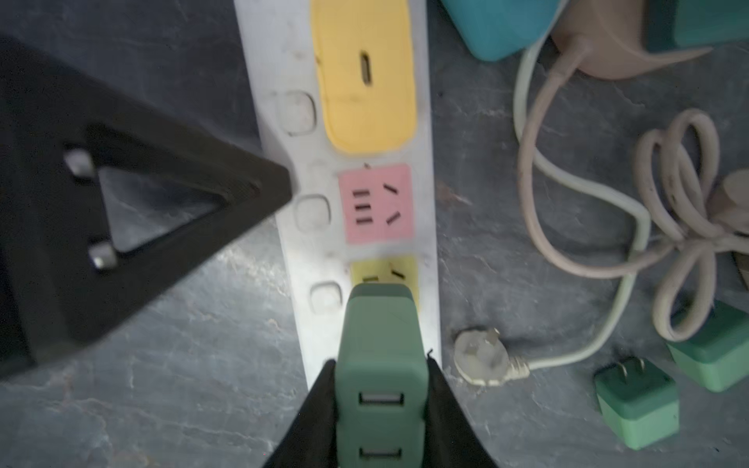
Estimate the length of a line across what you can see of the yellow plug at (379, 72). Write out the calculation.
Actual size ~ 2.9 cm
Opposite edges: (318, 78), (413, 70)
Size in pixels = sqrt((413 - 318)**2 + (78 - 70)**2) = 95 px
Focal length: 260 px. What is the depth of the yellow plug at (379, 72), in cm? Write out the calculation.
Distance from the camera = focal length * actual size / size in pixels = 260 * 2.9 / 95 = 7.9 cm
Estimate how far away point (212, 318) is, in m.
0.164
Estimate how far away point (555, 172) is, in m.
0.149
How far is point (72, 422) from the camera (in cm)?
17.2
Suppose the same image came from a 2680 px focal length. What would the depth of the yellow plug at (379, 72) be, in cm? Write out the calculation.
Distance from the camera = focal length * actual size / size in pixels = 2680 * 2.9 / 95 = 81.8 cm
